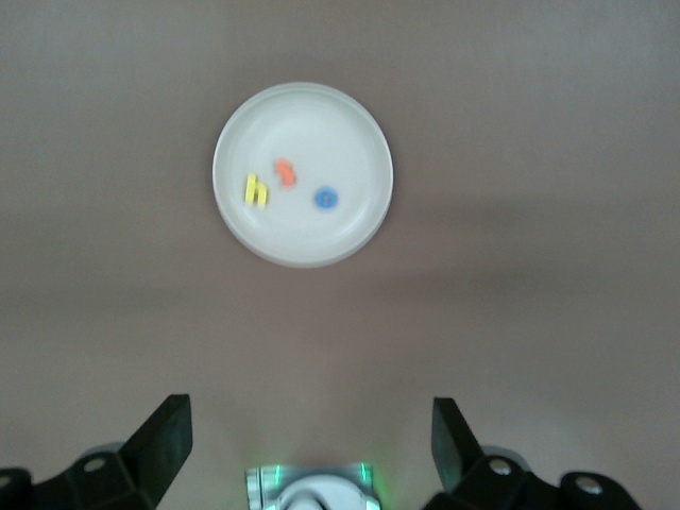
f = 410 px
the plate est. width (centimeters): 19.7
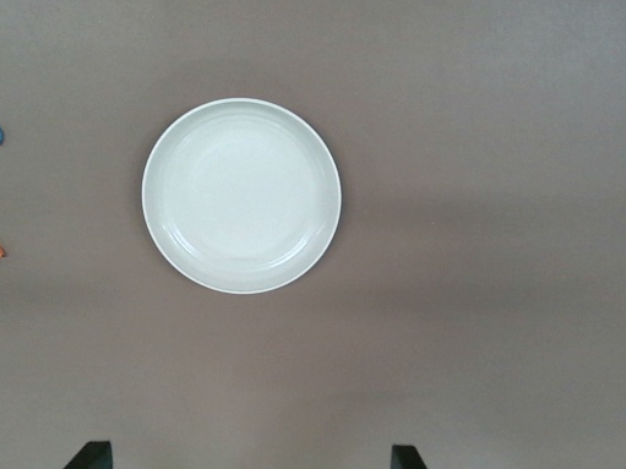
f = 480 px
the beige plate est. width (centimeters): 19.7
